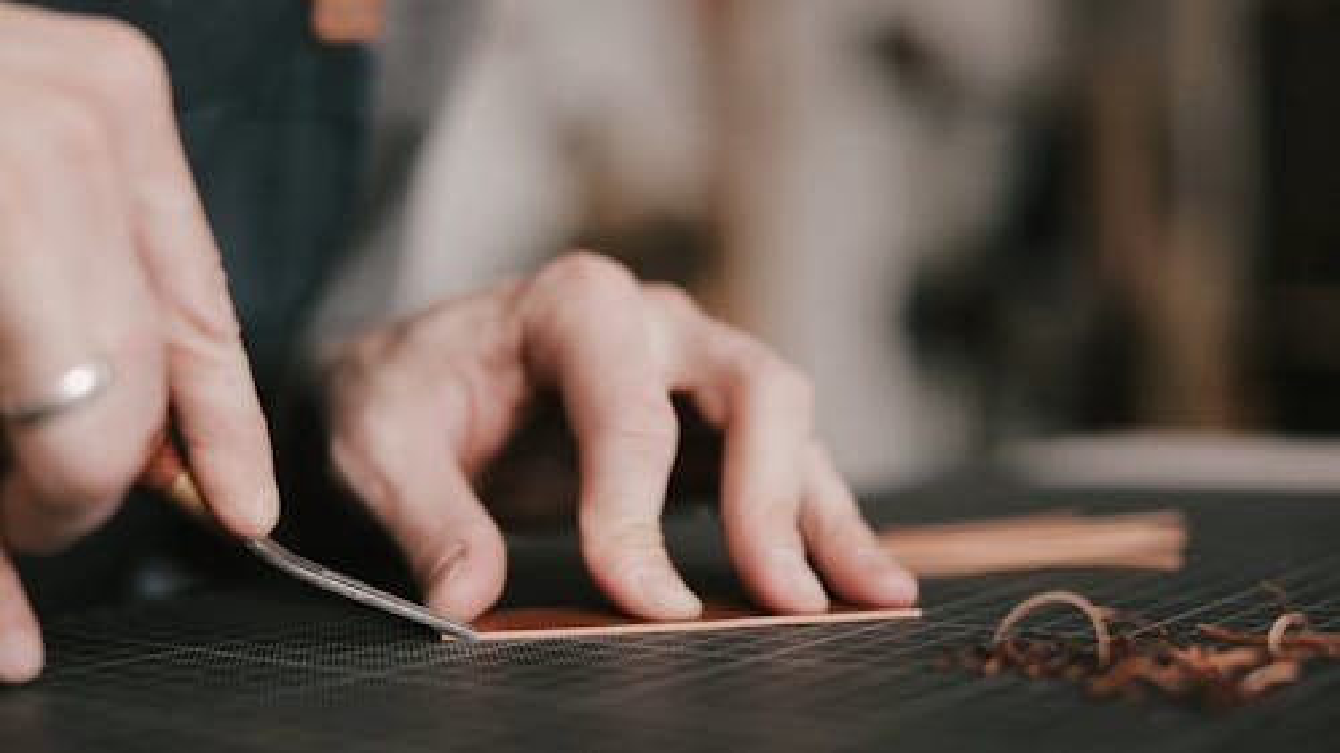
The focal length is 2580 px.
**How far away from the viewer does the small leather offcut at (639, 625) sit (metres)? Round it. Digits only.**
0.42

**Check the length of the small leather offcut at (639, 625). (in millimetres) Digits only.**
78

